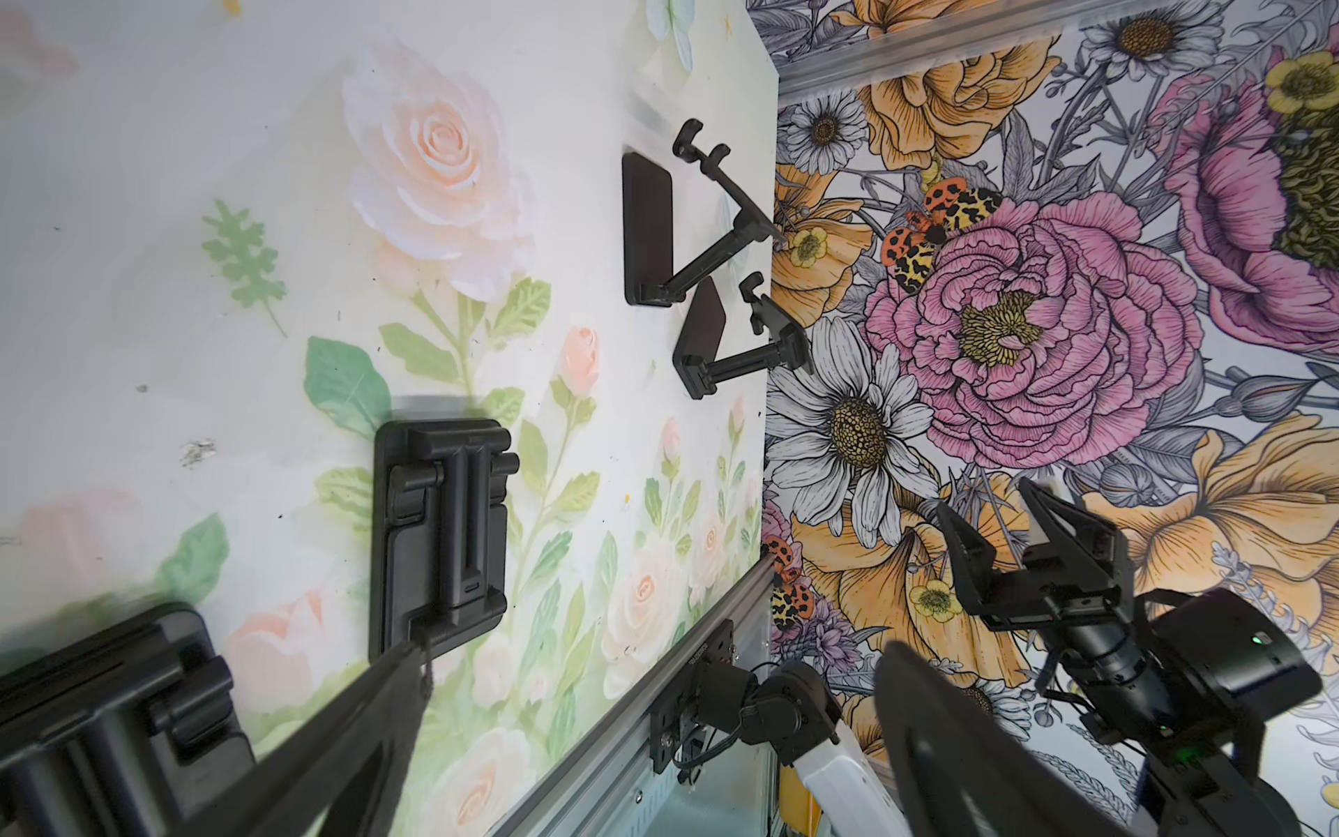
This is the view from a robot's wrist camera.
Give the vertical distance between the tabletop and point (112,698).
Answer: 2.3 cm
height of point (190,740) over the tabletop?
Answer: 2.4 cm
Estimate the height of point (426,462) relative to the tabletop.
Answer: 1.8 cm
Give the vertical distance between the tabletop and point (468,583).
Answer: 2.6 cm
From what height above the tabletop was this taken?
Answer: 22.3 cm
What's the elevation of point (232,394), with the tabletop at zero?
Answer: 0.0 cm
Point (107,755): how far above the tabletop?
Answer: 2.4 cm
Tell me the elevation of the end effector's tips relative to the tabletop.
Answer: 17.8 cm
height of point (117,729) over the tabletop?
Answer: 2.4 cm
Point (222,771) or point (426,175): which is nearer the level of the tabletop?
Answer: point (426,175)
